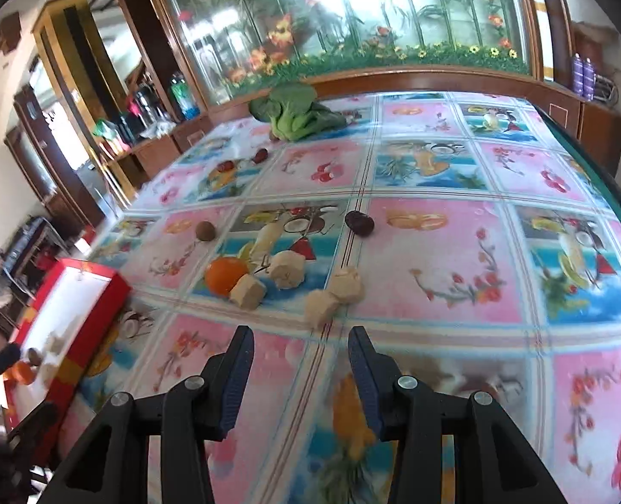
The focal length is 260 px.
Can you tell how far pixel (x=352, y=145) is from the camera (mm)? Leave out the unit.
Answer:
346
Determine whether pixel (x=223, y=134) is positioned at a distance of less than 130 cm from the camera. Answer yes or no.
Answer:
Yes
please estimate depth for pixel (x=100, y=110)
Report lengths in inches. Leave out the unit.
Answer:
51.9
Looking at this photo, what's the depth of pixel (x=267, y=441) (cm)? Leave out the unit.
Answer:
11.8
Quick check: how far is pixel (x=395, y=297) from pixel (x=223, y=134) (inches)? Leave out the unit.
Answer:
22.7
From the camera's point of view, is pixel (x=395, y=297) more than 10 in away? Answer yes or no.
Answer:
No
